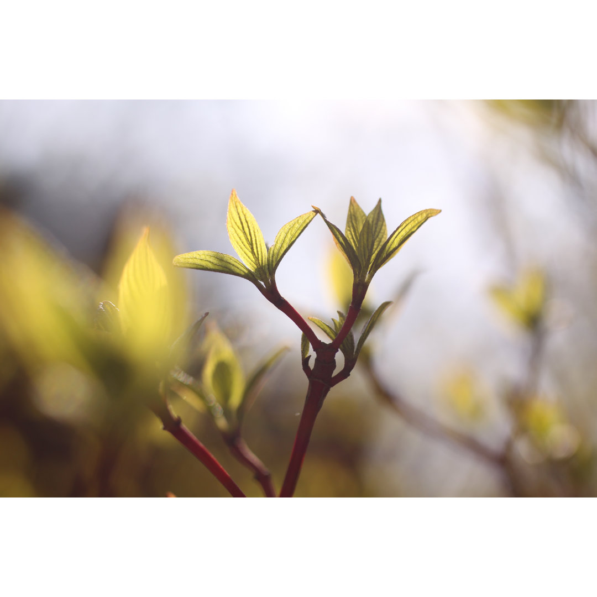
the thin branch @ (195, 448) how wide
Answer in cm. 0.4cm wide.
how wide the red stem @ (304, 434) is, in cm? Approximately 0.4cm.
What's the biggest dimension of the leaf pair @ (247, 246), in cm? Best guess, 3.6cm.
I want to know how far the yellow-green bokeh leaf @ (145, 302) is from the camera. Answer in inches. About 5.5in from the camera.
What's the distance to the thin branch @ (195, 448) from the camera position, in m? Depth: 0.147m.
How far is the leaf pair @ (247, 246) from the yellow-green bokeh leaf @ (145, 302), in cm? approx 2.9cm
